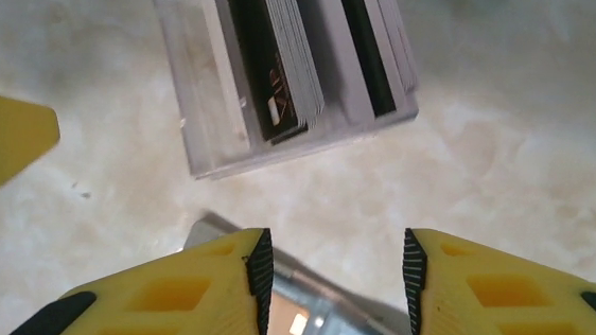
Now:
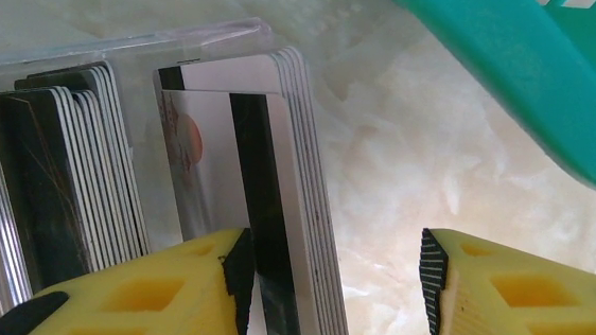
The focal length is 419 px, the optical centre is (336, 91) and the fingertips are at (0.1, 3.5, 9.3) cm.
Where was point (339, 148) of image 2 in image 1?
[447, 0]
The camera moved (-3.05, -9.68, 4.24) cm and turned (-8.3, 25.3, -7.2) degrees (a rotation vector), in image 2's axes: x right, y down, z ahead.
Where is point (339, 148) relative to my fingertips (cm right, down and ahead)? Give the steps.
In image 1: (447, 0)
Lens distortion: small
With the camera's turn undone = (447, 0) rotated by (8.3, -25.3, 7.2) degrees = (274, -61)
Shift in y = -61 - 148 = -209 px
Pixels from centre = -61 - 91 = -152 px
Depth = (focal length * move down - pixels from centre * move ahead) / shift = (419 * (-9.68) - (-152) * 4.24) / (-209) = (-4055.92 - (-644.48)) / (-209) = -3411.44 / (-209) = 16.3 cm
Right of the camera = (x - centre x) * depth / focal length = (339 - 336) * 16.3 / 419 = 0.1 cm
Down from the camera = (y - centre y) * depth / focal length = (148 - 91) * 16.3 / 419 = 2.2 cm
From the fingertips = (right, down, depth) - fingertips = (0.1, 2.2, 16.3) - (0.1, 3.5, 9.3) = (0.0, -1.3, 7.0) cm
Is that point where the fingertips would close? no
